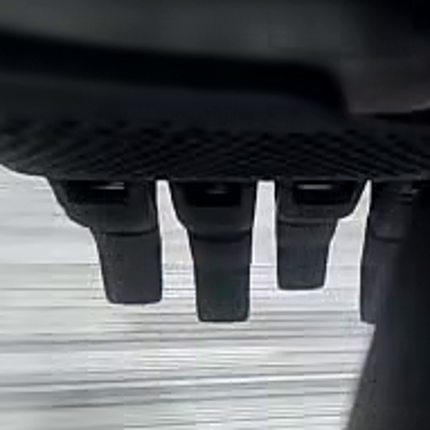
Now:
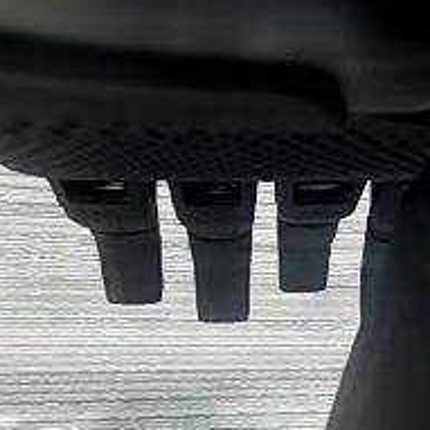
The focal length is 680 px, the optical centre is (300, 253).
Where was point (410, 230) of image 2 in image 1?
on the gripper
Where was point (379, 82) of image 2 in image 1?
on the gripper
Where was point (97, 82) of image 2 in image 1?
on the gripper
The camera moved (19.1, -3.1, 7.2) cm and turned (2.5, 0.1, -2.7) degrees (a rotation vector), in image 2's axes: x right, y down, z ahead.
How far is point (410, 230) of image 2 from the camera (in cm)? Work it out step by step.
Same point in image 1: it moves with the camera, so can't triangulate
Depth by eye ≈ 6.6 cm
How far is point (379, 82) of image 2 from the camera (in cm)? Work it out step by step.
Same point in image 1: it moves with the camera, so can't triangulate
Depth by eye ≈ 6.2 cm
